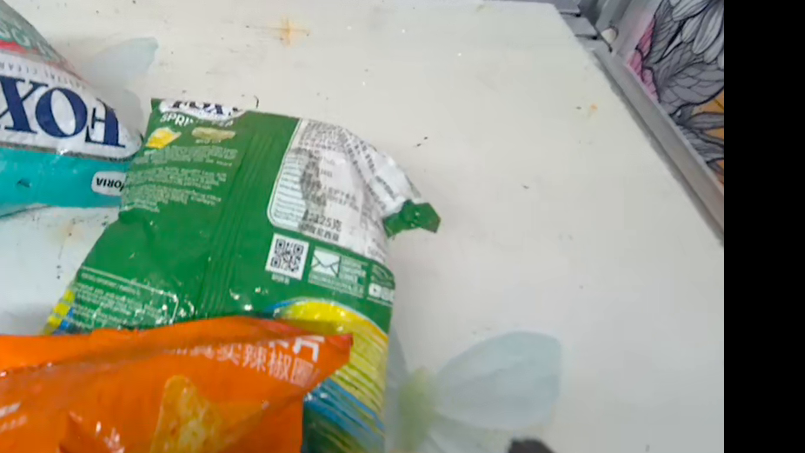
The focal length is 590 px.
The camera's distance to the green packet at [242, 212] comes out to 7.6 inches.
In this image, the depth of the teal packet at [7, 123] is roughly 7.8 inches.
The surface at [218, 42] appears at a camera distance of 13.8 inches.
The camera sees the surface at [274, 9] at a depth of 15.1 inches.
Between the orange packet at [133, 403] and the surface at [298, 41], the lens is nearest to the orange packet at [133, 403].
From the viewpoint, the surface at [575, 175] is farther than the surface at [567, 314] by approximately 2.3 inches.
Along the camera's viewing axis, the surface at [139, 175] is 8.0 inches out.
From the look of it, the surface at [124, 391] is 5.2 inches from the camera.
